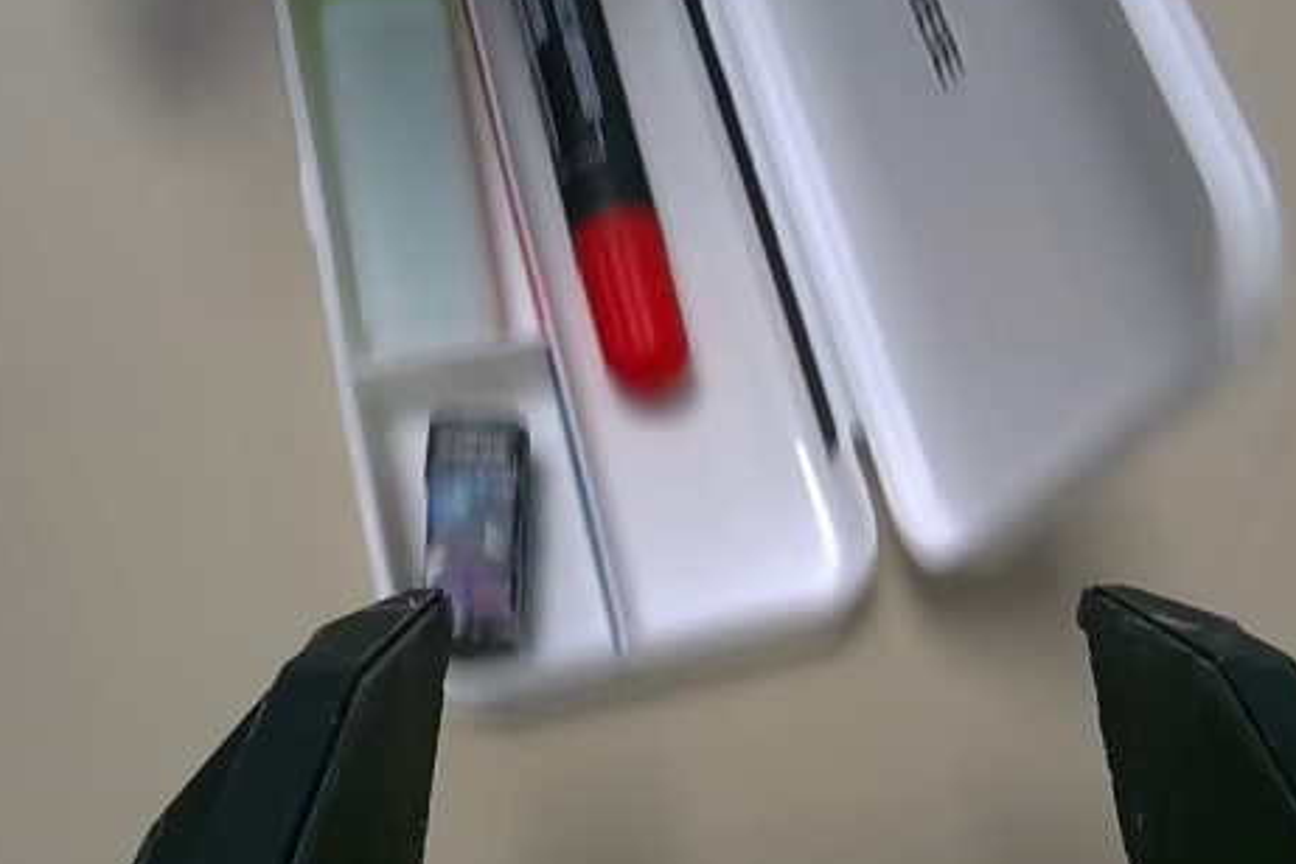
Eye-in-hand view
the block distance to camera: 0.184 meters
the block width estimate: 0.017 meters
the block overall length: 0.041 meters
